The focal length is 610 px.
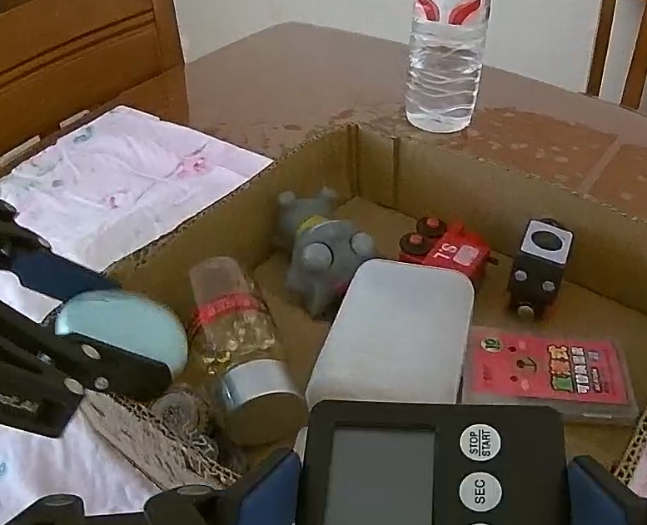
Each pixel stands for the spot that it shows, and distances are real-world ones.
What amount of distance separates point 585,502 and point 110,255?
38.2 centimetres

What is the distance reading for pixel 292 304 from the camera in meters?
0.360

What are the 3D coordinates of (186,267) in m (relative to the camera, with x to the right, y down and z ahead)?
(-0.077, 0.002, 0.341)

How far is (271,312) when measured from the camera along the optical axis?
14.10 inches

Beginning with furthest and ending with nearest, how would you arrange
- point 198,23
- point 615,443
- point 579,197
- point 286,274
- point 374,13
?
point 198,23, point 374,13, point 286,274, point 579,197, point 615,443

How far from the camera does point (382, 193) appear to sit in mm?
428

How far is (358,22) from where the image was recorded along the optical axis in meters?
1.495

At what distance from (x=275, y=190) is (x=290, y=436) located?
0.159 meters

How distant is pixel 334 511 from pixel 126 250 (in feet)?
1.125

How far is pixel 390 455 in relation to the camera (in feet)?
0.435

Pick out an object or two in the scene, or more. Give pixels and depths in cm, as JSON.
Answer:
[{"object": "black digital timer", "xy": [430, 491], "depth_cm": 12.6}]

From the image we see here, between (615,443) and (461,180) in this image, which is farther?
(461,180)

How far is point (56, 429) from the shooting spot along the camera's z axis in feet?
0.590

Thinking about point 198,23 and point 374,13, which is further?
point 198,23

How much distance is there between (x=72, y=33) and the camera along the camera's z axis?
0.645 meters

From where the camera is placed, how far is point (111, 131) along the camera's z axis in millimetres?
578

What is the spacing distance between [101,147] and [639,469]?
0.511 m

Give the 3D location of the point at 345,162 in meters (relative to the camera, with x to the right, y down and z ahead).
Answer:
(0.014, -0.068, 0.423)
